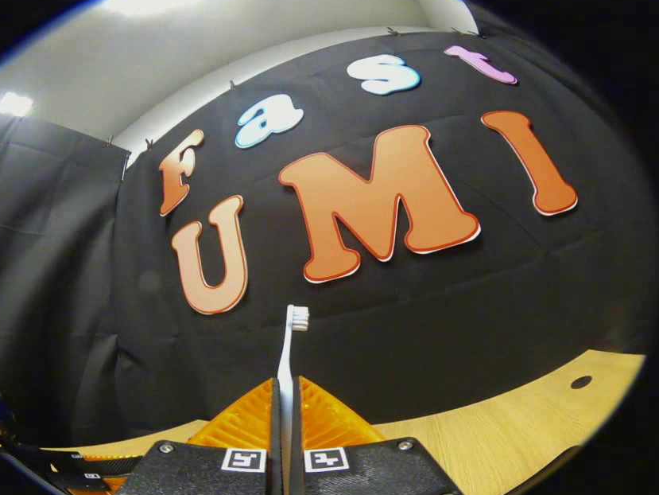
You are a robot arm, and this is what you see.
Input: quick q: the spot at pixel (x=147, y=185) under 200 centimetres from the cam?
Output: yes
Input: What's the z-distance of the black cloth wall at (x=486, y=309) from the camera (cm)? Digits only.
Output: 38.0
Input: How much is the distance from the spot at pixel (x=131, y=283) to the black cloth wall at (x=486, y=309) (cm)? Digits only.
Output: 98.2
Input: For the log: distance between the spot at pixel (x=308, y=243) and the spot at pixel (x=421, y=338) (cm)? Digits only.
Output: 30.1
